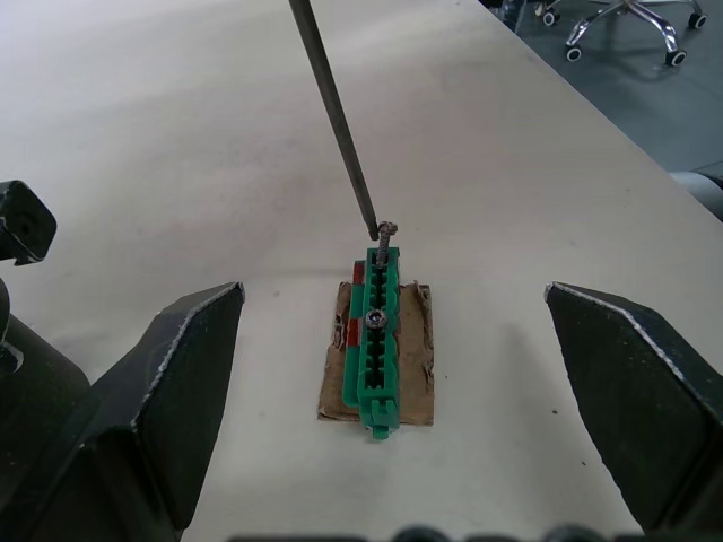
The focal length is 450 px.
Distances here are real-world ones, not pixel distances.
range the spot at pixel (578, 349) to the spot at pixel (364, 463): 5 cm
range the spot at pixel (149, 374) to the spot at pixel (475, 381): 8 cm
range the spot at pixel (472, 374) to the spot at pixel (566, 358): 3 cm
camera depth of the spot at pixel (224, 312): 9 cm
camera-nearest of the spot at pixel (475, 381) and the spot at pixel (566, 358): the spot at pixel (566, 358)
